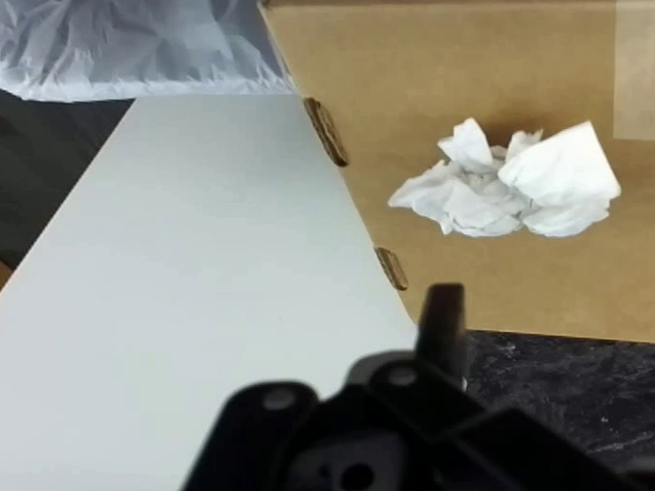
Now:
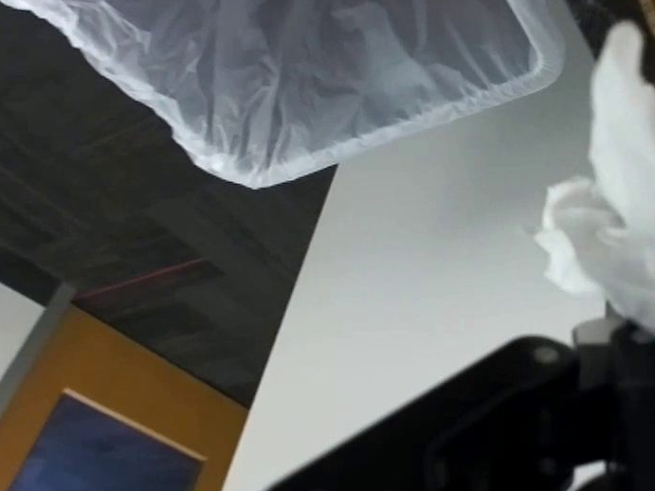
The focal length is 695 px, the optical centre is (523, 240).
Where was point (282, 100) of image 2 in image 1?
[71, 19]
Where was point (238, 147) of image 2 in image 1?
[10, 55]
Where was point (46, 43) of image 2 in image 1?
out of view
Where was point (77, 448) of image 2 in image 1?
out of view
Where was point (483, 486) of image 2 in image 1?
on the gripper
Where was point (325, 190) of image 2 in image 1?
hidden
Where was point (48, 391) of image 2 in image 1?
out of view
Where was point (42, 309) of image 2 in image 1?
out of view
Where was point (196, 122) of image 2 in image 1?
out of view
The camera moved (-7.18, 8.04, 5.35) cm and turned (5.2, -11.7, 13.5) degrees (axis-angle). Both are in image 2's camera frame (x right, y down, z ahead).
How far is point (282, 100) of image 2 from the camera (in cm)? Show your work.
Same point in image 1: (71, 19)
Lens distortion: small
Without the rotation = (71, 19) rotated by (-5.2, 11.7, -13.5) degrees = (230, 187)
Shift in y = 187 - 100 = 87 px
Pixels from centre = 187 - 240 = -53 px
Depth = (focal length · move down - pixels from centre · move ahead) / shift = (695 · 8.04 - (-53) · 5.35) / 87 = (5587.8 - (-283.55)) / 87 = 5871.35 / 87 = 67.5 cm
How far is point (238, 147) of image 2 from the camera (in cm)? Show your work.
Same point in image 1: (10, 55)
Lens distortion: small
Without the rotation = (10, 55) rotated by (-5.2, 11.7, -13.5) degrees = (189, 231)
Shift in y = 231 - 147 = 84 px
Pixels from centre = 231 - 240 = -9 px
Depth = (focal length · move down - pixels from centre · move ahead) / shift = (695 · 8.04 - (-9) · 5.35) / 84 = (5587.8 - (-48.15)) / 84 = 5635.95 / 84 = 67.1 cm
